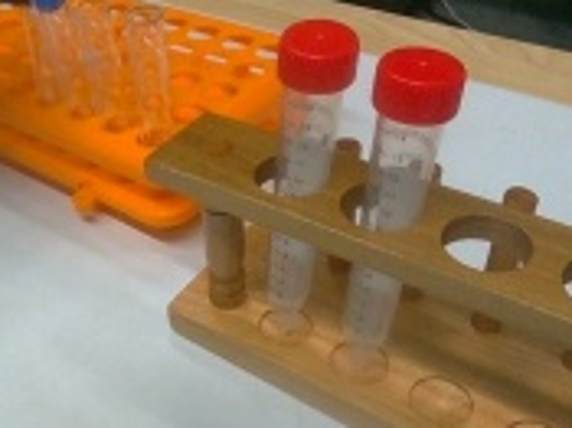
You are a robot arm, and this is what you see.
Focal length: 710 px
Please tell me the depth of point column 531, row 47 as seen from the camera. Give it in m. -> 0.498 m.
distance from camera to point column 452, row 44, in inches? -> 19.9 in.
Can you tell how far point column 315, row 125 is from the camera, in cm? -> 19.7 cm.
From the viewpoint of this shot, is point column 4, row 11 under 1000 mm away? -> Yep.
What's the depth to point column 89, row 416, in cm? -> 25.1 cm.
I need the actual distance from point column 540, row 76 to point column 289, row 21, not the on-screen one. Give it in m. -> 0.180 m.
